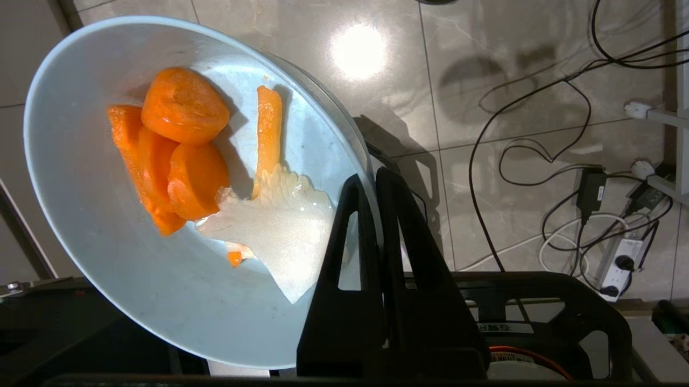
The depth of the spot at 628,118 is 88 cm.
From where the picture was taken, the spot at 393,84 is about 95 cm away.
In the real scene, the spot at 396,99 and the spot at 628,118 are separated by 59 cm, point to point.
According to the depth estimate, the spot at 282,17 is 93 cm from the camera.
